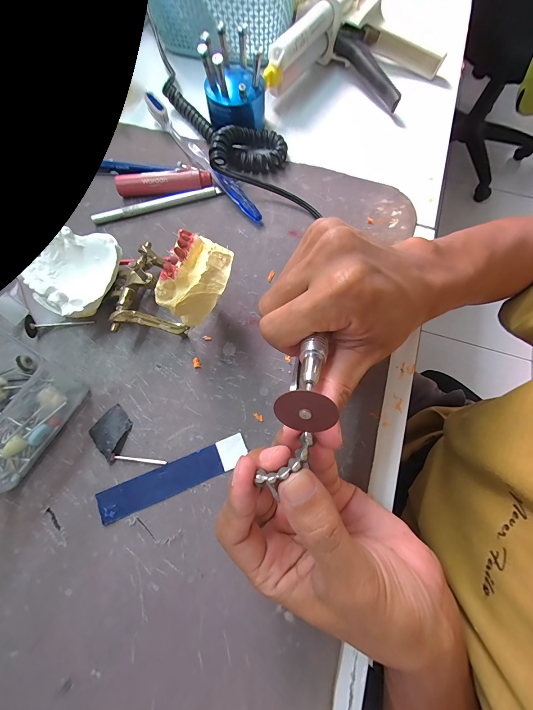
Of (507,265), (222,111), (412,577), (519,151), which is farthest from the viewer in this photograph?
(519,151)

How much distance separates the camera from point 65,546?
0.188m

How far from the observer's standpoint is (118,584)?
0.595 feet

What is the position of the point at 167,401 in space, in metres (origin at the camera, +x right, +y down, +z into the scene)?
(-0.074, 0.035, 0.219)

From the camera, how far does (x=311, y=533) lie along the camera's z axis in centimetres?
11.8

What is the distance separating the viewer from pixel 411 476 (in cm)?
37.4

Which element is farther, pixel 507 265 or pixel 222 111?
pixel 222 111

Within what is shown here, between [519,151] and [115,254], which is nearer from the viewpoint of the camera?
[115,254]

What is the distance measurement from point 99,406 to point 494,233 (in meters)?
0.342

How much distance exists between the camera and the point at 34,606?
17.8 cm

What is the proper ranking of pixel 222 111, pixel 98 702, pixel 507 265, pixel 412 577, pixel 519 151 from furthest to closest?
pixel 519 151 > pixel 222 111 > pixel 507 265 > pixel 98 702 > pixel 412 577

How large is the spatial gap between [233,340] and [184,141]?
231 mm

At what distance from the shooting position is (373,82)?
1.047ft

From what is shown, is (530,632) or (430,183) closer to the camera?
(530,632)

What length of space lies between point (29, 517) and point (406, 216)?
0.384 m

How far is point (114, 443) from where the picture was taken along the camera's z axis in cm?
20.2

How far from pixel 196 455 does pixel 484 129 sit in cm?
172.2

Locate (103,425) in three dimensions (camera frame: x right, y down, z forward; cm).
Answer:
(-11.6, 5.0, 20.8)

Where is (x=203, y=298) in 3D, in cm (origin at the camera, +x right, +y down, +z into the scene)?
(-3.8, -3.4, 17.6)

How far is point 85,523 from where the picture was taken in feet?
0.632

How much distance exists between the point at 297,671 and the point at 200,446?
140 mm

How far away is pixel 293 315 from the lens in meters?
0.143

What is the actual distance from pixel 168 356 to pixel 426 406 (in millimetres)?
406
